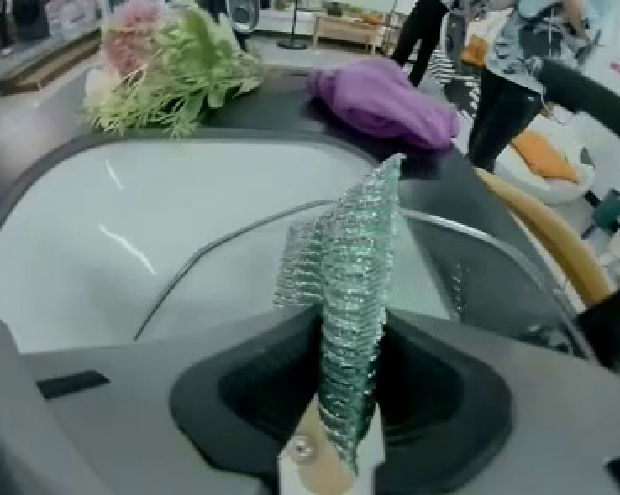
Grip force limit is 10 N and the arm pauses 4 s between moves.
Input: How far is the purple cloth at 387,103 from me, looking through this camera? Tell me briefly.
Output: About 18.1 centimetres from the camera.
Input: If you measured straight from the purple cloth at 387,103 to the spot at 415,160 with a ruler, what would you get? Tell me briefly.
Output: Best guess: 5.7 centimetres.
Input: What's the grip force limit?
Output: 10 N
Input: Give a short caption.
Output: Gripper view with purple cloth and flowers
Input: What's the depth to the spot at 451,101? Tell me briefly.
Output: The camera is 211.7 centimetres from the spot at 451,101.
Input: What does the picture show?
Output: A gripper's-eye view of a shiny, ribbed silvery-green piece over a white basin-like surface, with a purple cloth and flowers behind it and people in the background.
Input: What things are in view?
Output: A shiny ribbed gripper piece, a purple cloth, pink and green flowers, a white basin-like surface, an orange cushion and people.
